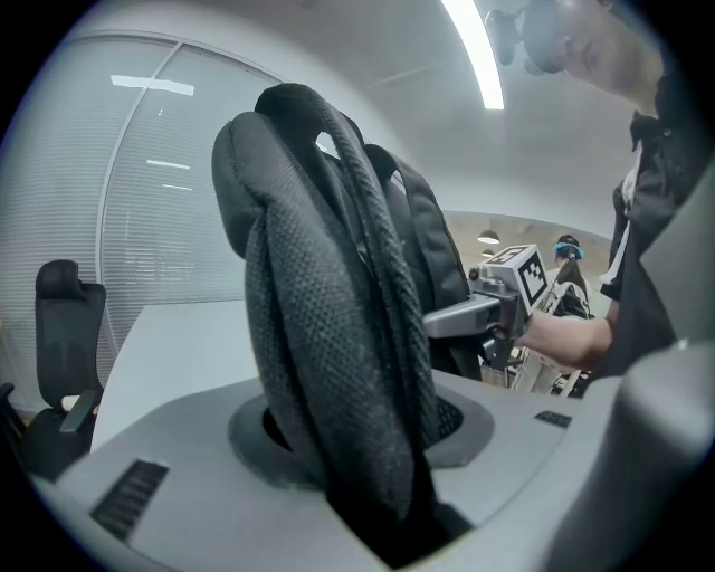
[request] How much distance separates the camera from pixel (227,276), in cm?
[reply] About 90.9 centimeters
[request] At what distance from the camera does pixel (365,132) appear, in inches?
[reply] About 56.2 inches
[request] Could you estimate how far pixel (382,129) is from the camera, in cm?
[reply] About 159.1 centimeters
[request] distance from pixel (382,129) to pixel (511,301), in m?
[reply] About 2.394 meters
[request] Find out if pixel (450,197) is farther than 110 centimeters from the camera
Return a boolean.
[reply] True
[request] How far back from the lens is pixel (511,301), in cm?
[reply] About 15.4 centimeters
